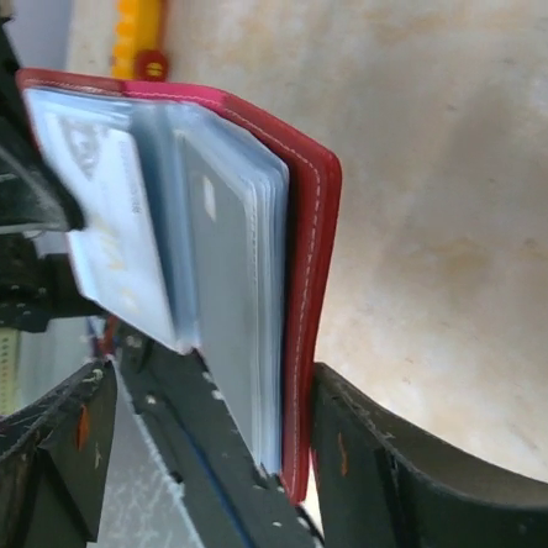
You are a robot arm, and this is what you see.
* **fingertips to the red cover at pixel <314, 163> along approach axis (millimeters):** 11
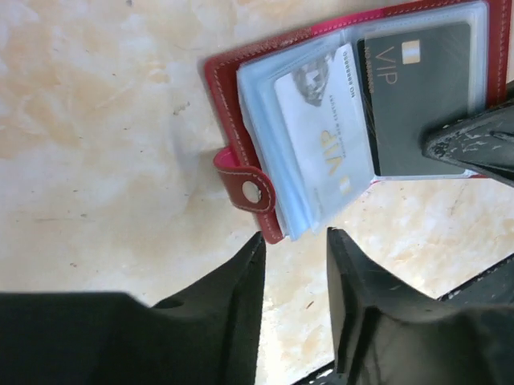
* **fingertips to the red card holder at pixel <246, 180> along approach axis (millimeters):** 18
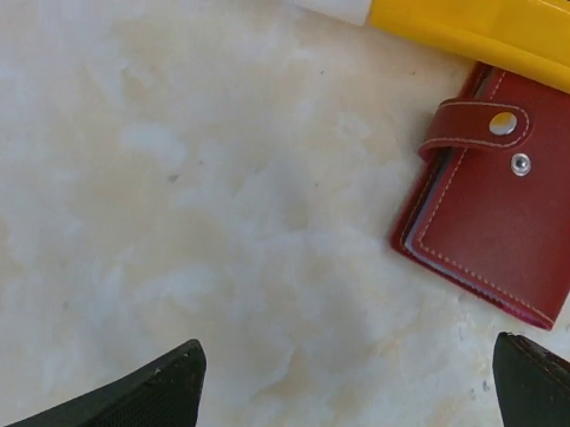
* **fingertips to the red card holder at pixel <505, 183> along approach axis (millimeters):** 79
